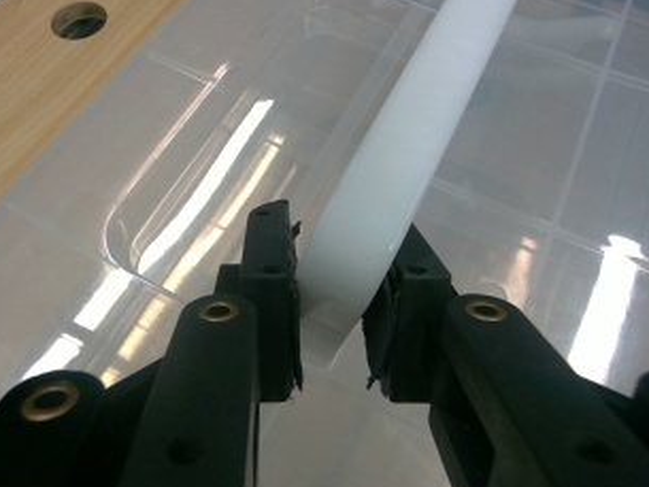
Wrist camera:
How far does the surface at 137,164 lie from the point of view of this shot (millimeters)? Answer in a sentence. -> The surface at 137,164 sits 335 mm from the camera.
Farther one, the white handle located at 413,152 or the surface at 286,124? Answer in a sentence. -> Out of the white handle located at 413,152 and the surface at 286,124, the one further from the camera is the surface at 286,124.
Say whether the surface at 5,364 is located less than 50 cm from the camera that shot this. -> yes
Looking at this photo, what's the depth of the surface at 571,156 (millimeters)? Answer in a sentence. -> The depth of the surface at 571,156 is 356 mm.
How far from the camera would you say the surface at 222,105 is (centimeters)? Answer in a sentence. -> From the viewpoint of this photo, the surface at 222,105 is 36.4 cm away.
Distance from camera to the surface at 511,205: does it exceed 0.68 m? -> no
